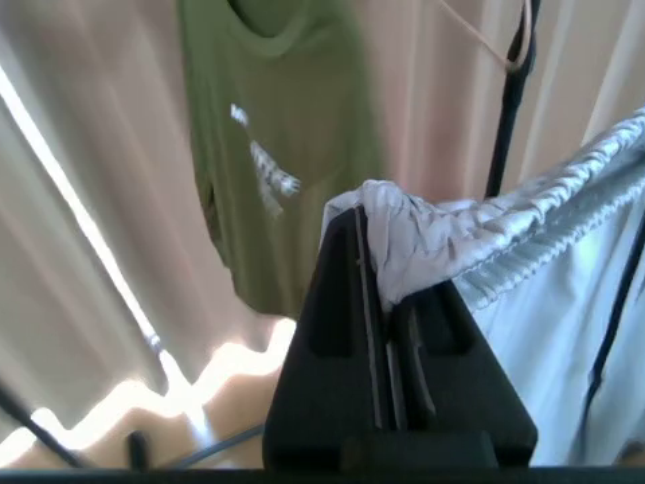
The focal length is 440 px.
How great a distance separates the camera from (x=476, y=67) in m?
0.83

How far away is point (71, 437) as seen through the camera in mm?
1070

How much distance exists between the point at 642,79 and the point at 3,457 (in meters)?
1.78

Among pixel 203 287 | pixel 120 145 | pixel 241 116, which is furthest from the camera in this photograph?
pixel 203 287

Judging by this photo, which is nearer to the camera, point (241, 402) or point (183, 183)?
point (183, 183)

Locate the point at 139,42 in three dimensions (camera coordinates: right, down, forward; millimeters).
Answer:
(-255, -278, 613)

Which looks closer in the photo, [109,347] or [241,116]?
[241,116]

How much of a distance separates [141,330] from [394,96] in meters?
0.70

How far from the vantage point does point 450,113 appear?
88.4 cm

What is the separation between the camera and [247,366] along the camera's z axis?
116.0 centimetres

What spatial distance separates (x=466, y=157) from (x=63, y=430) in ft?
3.79

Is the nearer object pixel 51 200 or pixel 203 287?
pixel 51 200

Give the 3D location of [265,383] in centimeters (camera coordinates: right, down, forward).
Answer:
(-14.8, 36.7, 113.4)

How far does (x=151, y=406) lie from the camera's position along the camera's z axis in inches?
43.49

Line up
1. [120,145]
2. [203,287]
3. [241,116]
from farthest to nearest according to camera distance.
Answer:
[203,287] > [120,145] > [241,116]

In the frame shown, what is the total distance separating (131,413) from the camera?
1.10m

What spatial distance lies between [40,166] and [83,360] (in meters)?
0.51

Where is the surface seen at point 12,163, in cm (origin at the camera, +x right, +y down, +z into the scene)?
(-45.0, -11.4, 64.6)

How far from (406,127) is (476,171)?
24.5 cm

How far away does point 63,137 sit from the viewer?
646 mm

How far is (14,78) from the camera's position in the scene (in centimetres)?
58.4

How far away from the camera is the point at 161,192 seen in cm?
75.7

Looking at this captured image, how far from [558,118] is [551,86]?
10.2cm
